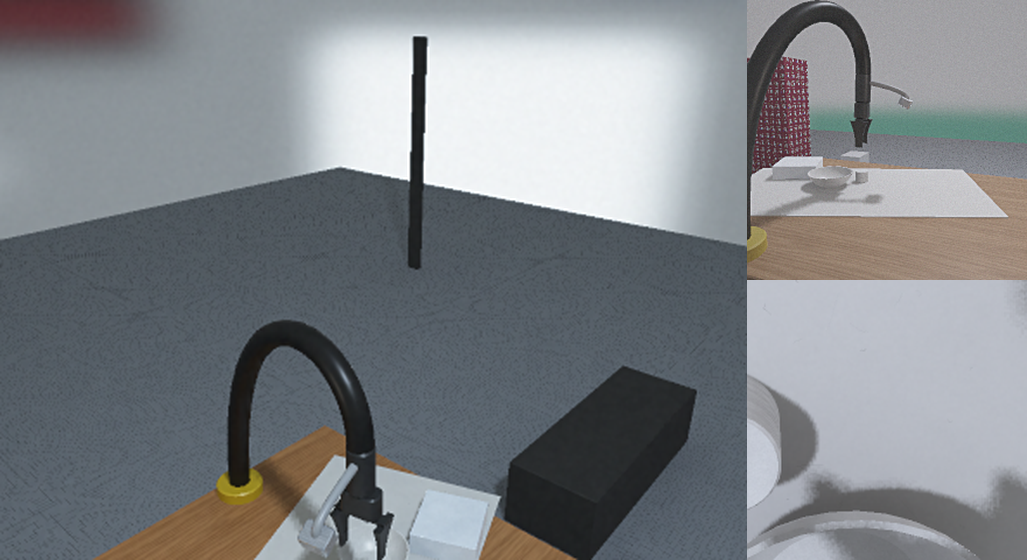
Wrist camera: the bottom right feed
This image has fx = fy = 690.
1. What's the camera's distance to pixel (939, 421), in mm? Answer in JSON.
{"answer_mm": 255}
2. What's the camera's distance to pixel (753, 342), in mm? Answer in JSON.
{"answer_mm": 229}
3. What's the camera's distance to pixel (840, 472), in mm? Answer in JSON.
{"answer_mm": 259}
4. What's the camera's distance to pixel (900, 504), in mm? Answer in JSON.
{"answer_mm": 270}
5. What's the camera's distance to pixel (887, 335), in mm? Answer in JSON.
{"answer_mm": 236}
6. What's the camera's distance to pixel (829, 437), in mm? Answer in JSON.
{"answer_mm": 251}
